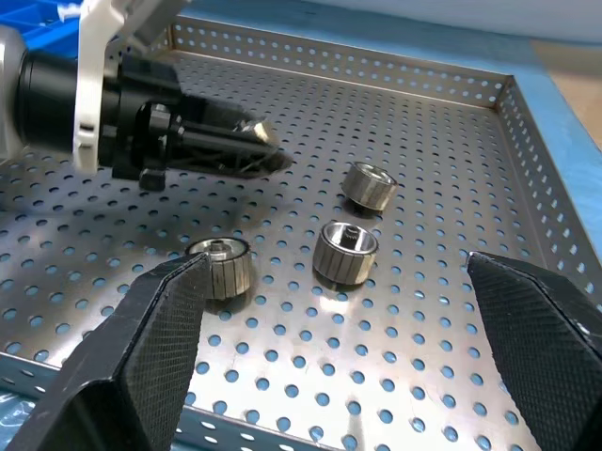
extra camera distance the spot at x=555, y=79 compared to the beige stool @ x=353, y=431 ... Not found
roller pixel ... x=224, y=266
